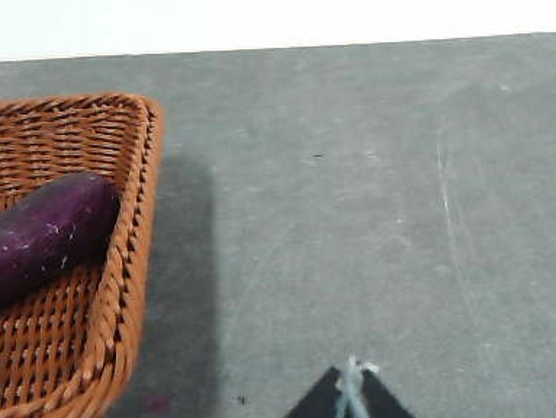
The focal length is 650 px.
**Question:** How far away from the viewer does the surface at (5, 256) sit? Reply in plain English.
**Answer:** The surface at (5, 256) has a depth from the camera of 0.32 m.

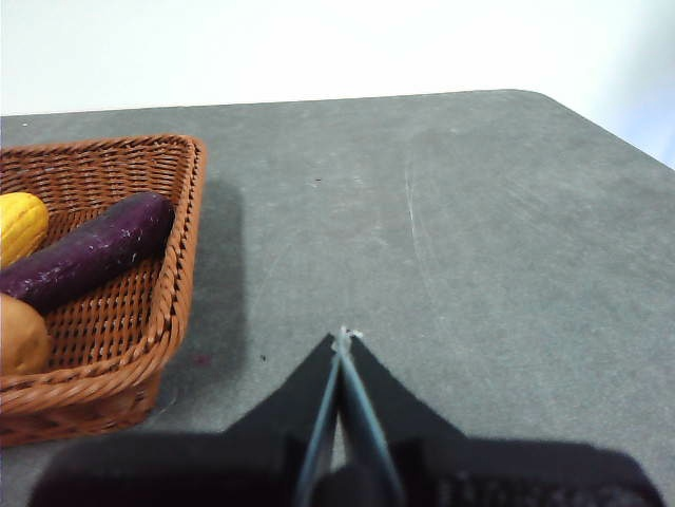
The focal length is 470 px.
**Question:** How far away from the viewer does the surface at (270, 16) sit? Reply in plain English.
**Answer:** The surface at (270, 16) has a depth from the camera of 0.64 m.

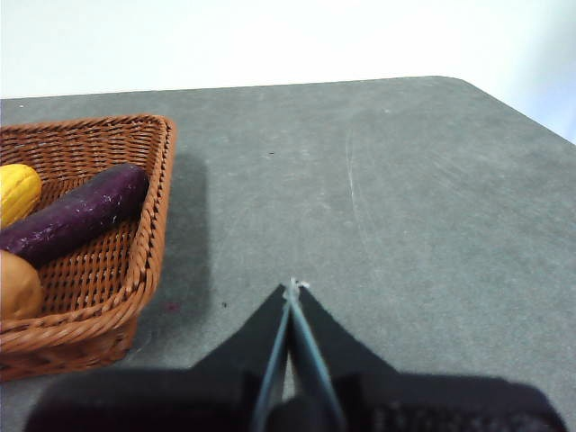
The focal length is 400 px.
**Question:** How far away from the viewer does the surface at (309, 385) sit? Reply in plain English.
**Answer:** The surface at (309, 385) has a depth from the camera of 0.09 m.

